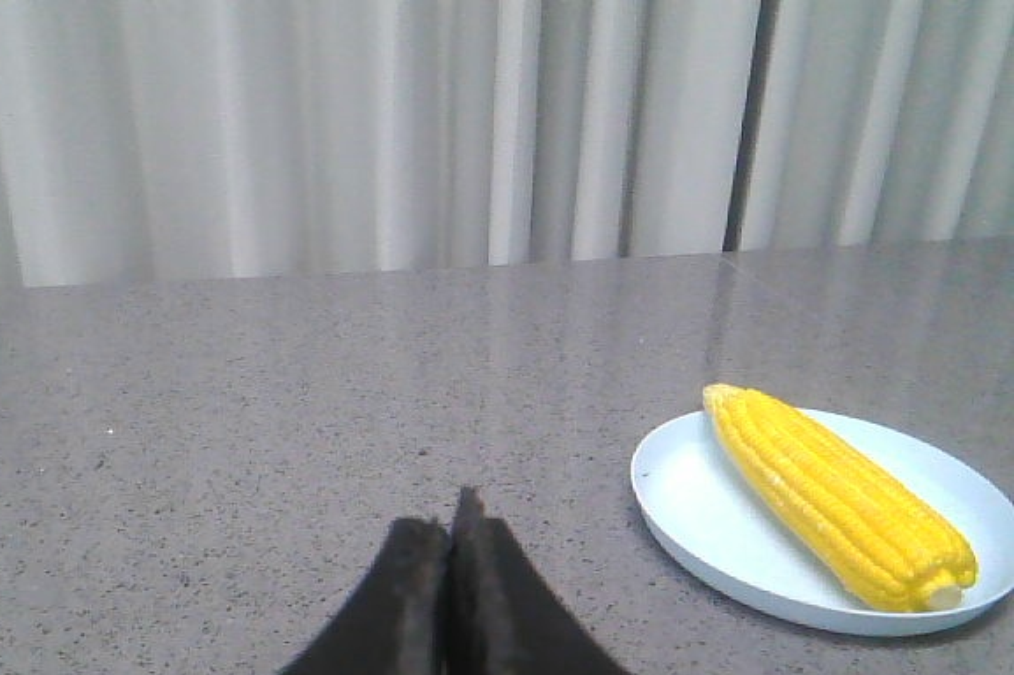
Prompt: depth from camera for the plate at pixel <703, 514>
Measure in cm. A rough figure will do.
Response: From where the picture was taken, the plate at pixel <703, 514> is about 44 cm away.

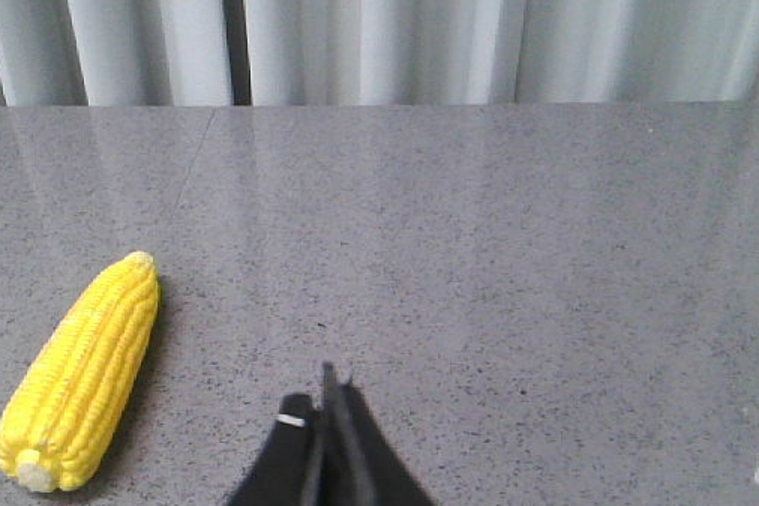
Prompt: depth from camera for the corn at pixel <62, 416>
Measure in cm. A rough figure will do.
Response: From where the picture was taken, the corn at pixel <62, 416> is about 34 cm away.

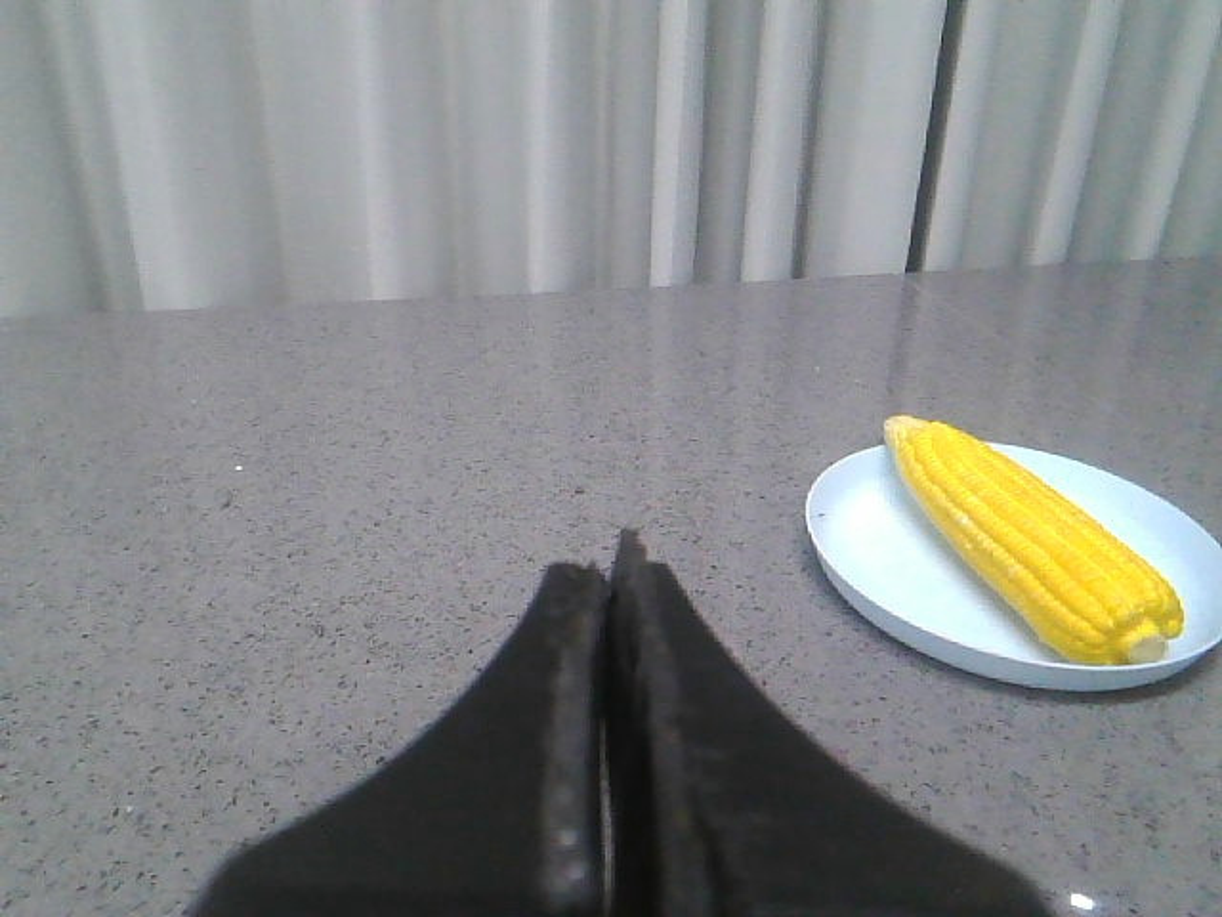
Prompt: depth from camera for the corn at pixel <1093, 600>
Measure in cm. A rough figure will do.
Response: From where the picture was taken, the corn at pixel <1093, 600> is about 37 cm away.

